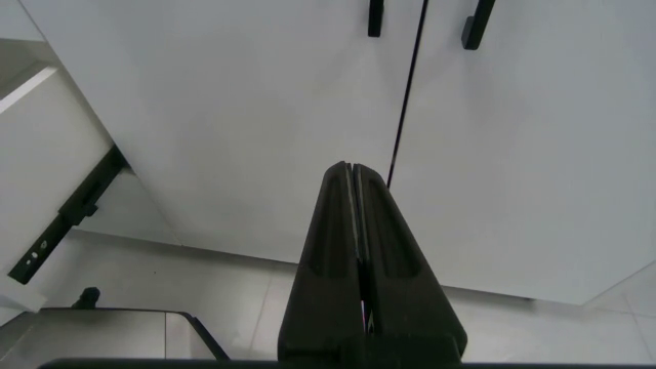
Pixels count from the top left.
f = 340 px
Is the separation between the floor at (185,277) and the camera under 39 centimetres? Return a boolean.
False
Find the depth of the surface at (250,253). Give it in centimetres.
65.9 centimetres.
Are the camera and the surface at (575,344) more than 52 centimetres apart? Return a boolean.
True
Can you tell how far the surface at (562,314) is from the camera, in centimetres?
68.9 centimetres.
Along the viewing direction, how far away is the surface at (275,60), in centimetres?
31.4 centimetres.
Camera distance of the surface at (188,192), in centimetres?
51.6 centimetres.
